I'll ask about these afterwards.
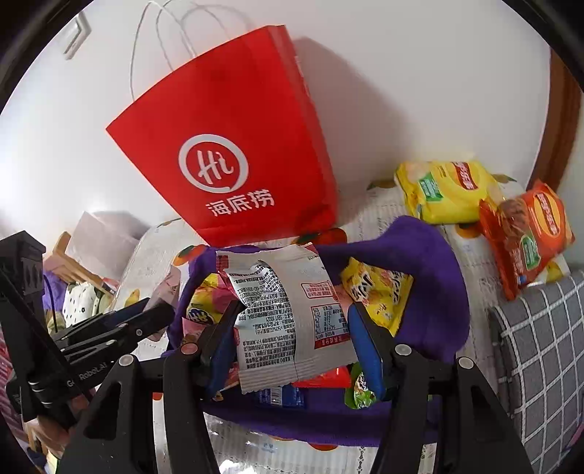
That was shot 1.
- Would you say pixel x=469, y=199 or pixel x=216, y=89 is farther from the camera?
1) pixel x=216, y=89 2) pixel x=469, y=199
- 2
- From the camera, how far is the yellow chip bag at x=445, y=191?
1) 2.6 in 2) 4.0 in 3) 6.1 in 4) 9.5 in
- 4
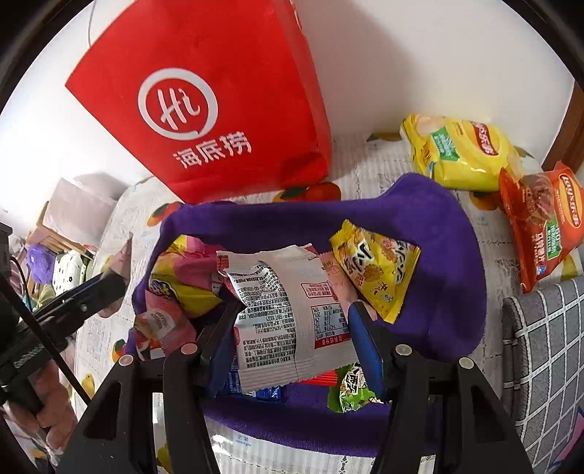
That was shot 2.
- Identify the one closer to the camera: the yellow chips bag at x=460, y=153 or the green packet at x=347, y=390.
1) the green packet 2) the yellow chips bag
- 1
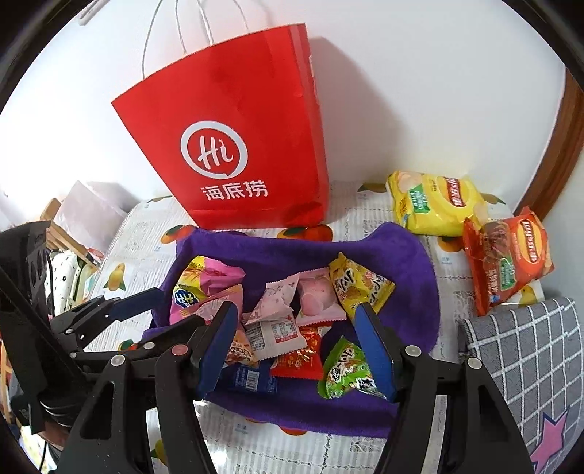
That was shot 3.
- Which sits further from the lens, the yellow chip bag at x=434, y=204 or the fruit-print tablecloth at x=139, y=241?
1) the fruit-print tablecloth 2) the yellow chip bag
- 1
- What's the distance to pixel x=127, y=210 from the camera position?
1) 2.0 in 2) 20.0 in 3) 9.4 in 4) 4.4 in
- 2
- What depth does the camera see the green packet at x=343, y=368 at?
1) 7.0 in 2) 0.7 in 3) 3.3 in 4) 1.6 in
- 1
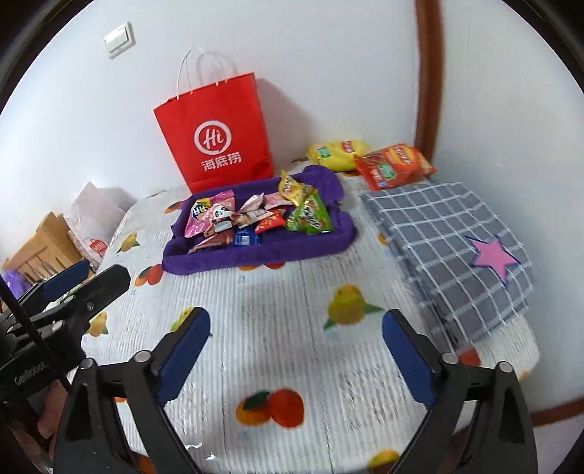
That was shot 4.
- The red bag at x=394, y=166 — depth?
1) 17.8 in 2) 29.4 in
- 1
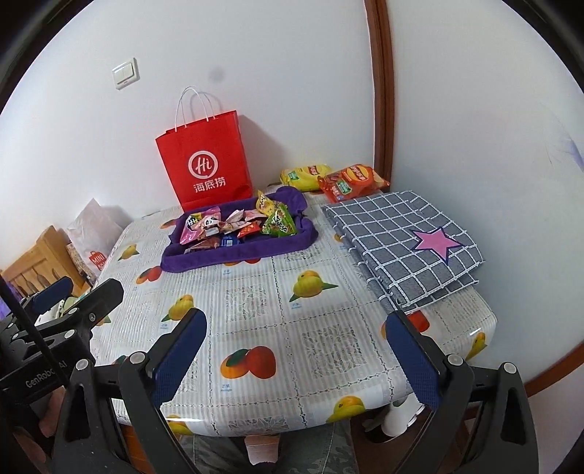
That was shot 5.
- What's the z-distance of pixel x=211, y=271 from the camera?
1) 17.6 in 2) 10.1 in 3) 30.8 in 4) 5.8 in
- 1
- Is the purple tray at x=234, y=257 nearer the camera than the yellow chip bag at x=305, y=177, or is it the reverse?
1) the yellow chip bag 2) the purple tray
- 2
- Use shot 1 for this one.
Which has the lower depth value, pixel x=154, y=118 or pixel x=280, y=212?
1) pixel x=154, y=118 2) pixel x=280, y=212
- 1
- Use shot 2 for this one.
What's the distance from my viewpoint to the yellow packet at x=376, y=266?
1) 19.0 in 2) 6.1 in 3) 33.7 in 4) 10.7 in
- 2
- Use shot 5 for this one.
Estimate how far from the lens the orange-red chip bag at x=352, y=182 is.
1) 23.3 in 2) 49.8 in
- 1
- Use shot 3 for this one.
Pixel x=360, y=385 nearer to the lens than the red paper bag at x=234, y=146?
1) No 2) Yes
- 2
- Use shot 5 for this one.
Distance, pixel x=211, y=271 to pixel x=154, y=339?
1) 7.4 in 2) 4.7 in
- 1
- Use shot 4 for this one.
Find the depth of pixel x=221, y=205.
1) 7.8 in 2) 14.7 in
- 2
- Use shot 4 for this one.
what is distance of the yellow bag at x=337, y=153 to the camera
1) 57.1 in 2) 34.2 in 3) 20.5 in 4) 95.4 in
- 3
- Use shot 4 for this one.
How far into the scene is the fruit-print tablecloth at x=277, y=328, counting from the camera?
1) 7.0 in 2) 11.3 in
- 2
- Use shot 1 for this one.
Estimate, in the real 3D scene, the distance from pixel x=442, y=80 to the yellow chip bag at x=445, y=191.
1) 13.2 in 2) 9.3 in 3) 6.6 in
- 3
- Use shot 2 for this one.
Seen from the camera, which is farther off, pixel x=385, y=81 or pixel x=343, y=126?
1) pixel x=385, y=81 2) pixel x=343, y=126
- 2
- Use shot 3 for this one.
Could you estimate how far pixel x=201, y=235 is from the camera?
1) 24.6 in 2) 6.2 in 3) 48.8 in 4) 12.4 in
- 4
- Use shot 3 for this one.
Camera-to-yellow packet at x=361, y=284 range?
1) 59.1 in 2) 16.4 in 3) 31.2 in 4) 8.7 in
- 4
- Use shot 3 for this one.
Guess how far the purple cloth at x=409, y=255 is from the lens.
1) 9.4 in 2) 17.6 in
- 1
